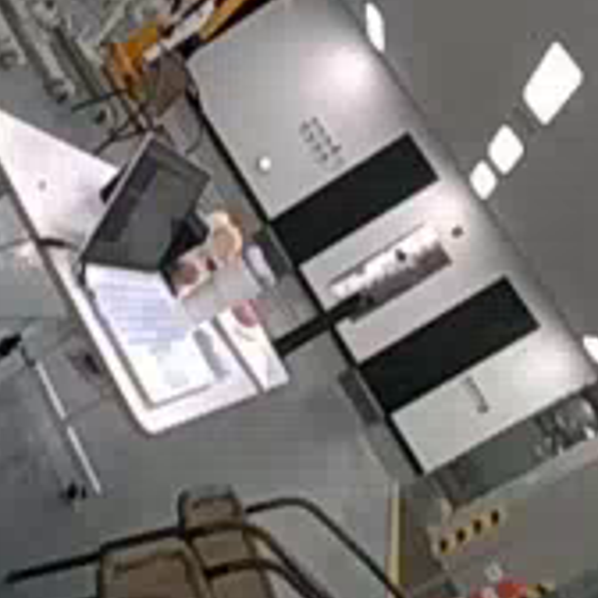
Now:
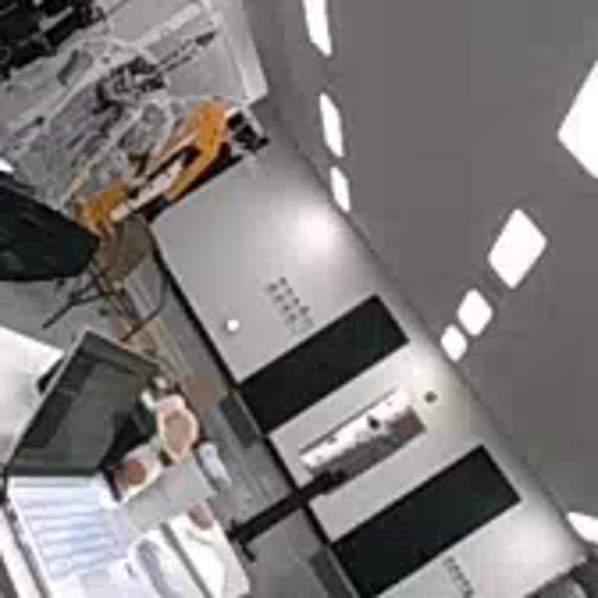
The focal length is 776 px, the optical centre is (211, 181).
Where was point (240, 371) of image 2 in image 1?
[272, 208]
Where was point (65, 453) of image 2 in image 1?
[131, 249]
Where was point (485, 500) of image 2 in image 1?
[506, 326]
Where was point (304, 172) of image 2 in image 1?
[338, 10]
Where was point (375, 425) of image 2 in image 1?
[402, 258]
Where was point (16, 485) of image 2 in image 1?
[92, 269]
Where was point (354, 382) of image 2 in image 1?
[383, 218]
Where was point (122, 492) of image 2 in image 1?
[178, 289]
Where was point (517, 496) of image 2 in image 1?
[536, 323]
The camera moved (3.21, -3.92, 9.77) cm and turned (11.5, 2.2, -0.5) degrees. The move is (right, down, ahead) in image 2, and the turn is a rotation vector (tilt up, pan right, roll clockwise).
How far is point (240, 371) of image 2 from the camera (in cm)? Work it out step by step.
Match in image 1: (272, 208)
Lens distortion: small
With the camera's turn undone = (272, 208) rotated by (-11.5, -2.2, 0.5) degrees = (242, 367)
Shift in y = 367 - 371 = -4 px, too small to triangulate
Depth: about 868.5 cm
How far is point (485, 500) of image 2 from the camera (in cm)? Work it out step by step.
Match in image 1: (506, 326)
Lens distortion: small
With the camera's turn undone = (506, 326) rotated by (-11.5, -2.2, 0.5) degrees = (487, 495)
Shift in y = 495 - 500 = -5 px, too small to triangulate
Depth: about 864.8 cm
